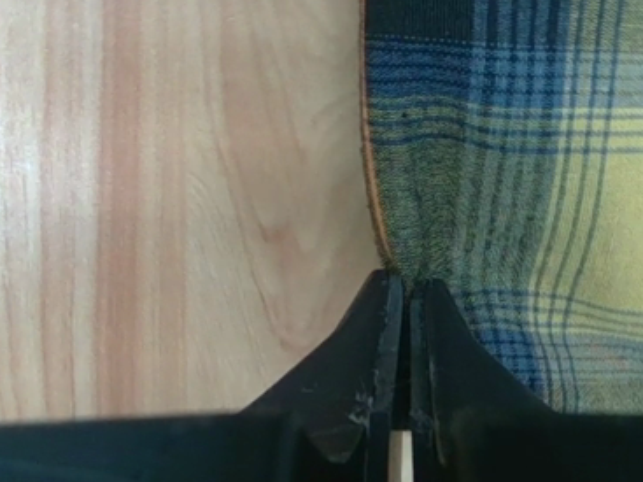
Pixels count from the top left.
From the camera, how far is the spot at pixel (142, 200)?
(A) 16.9 cm (B) 9.5 cm
Answer:
A
Can you tell how far the spot at pixel (28, 135) is from the camera?
(A) 3.6 cm (B) 16.1 cm (C) 1.7 cm (D) 7.6 cm
Answer:
B
So how far away from us is the spot at pixel (293, 90) in this picture?
(A) 10.2 cm (B) 16.9 cm (C) 27.9 cm (D) 6.2 cm
Answer:
B
Is distance camera to the spot at pixel (191, 144) smaller than 40 cm?
(A) No (B) Yes
Answer:
B
How far does the camera sit from the spot at pixel (249, 367)?
(A) 34.7 cm (B) 65.1 cm (C) 18.5 cm
Answer:
C
what is distance of the spot at pixel (615, 125) to the camera
(A) 17.9 cm (B) 32.1 cm
Answer:
A
